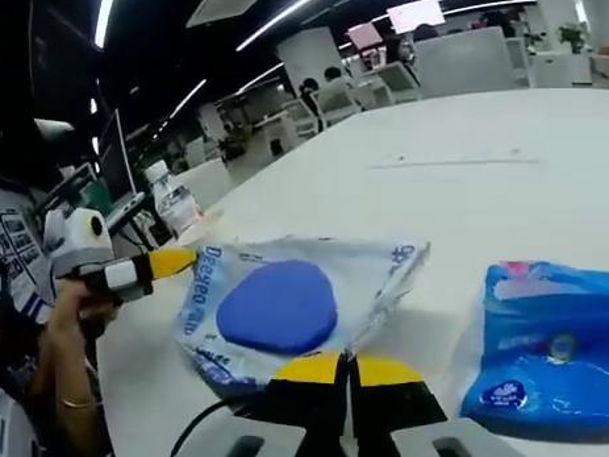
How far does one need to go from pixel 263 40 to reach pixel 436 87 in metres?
4.286

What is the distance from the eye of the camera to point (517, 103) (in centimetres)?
53.1

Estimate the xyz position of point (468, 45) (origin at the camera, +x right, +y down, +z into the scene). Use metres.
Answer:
(0.654, -0.779, 0.827)

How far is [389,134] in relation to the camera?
678mm

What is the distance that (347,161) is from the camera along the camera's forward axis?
24.51 inches

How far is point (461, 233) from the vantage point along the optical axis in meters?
0.254

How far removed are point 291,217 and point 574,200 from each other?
1.382ft

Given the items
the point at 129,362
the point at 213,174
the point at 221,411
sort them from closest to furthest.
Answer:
the point at 221,411, the point at 129,362, the point at 213,174

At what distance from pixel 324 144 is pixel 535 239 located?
2.499 ft

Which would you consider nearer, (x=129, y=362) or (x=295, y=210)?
(x=129, y=362)

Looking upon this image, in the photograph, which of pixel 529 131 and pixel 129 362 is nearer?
pixel 129 362

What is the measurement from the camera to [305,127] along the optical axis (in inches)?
127.64

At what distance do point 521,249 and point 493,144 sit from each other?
0.940 ft

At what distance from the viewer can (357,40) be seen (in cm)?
290.6

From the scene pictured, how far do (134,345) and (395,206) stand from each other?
0.444 meters

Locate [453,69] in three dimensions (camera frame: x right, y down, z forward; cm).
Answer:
(62.1, -70.4, 94.1)

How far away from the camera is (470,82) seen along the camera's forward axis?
91.4 cm

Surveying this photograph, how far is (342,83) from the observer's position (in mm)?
2558

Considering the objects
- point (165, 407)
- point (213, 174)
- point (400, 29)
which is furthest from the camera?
point (400, 29)

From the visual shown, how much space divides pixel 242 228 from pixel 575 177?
56.2cm

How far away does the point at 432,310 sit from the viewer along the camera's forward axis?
198mm

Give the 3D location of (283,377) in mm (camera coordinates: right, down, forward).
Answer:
(-9, 52, 87)
